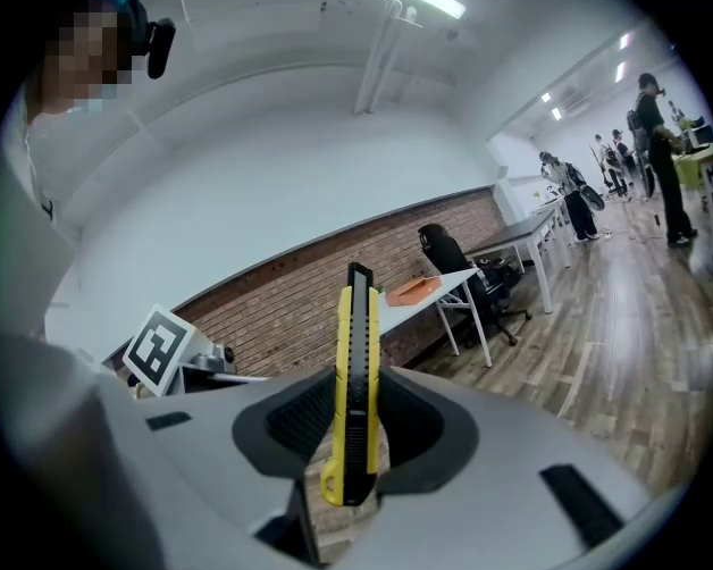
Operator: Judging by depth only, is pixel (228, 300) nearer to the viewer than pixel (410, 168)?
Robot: Yes.
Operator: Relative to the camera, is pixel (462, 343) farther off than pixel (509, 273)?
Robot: Yes.
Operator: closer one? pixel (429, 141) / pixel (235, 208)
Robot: Looks like pixel (235, 208).
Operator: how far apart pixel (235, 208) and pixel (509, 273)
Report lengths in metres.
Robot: Estimated: 2.31 m.
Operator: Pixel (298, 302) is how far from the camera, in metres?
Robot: The depth is 1.35 m.
